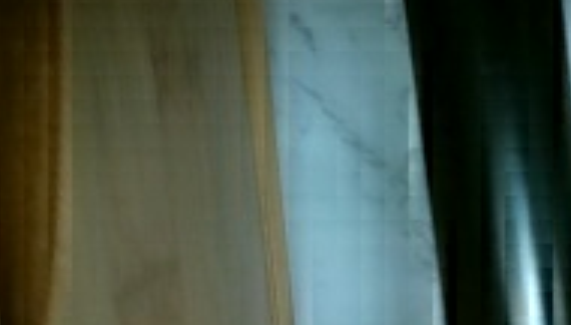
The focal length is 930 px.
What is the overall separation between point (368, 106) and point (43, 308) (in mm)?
119

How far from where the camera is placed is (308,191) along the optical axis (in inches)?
8.39

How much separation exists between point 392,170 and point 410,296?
29 millimetres

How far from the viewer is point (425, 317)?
0.684 feet

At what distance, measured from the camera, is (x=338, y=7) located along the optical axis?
211mm

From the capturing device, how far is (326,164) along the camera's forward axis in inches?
8.35

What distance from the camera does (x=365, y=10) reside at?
0.210 metres

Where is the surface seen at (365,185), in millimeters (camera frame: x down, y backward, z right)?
(5, -210, 18)

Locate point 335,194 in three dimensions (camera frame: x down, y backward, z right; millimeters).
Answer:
(7, -212, 11)

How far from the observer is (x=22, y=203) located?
0.101 meters

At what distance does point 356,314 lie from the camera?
8.32 inches

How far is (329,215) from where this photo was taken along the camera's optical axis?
0.212m

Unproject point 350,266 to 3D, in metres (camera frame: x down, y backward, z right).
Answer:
(0.024, -0.211, 0.015)

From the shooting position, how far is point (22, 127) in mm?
102
